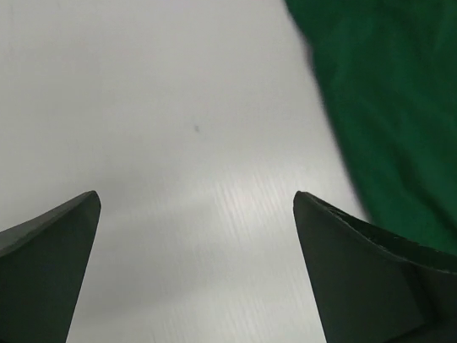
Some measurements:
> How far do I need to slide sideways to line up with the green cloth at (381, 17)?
From here, 19cm to the right.
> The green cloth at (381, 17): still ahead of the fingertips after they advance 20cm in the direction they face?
yep
